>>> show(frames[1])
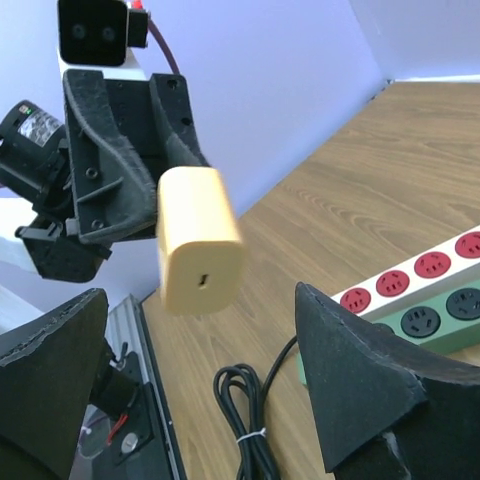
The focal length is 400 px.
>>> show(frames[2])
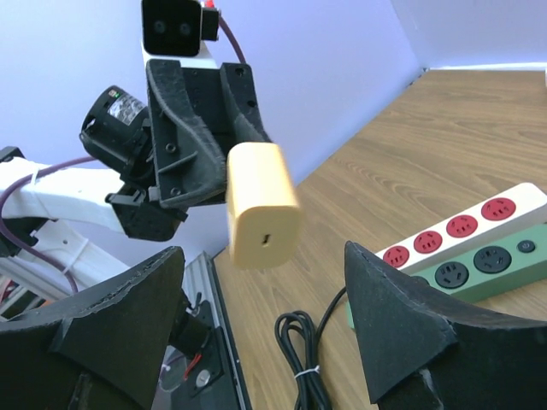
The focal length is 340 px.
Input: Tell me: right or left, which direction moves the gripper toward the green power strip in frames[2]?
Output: right
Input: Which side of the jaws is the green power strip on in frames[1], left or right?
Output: right
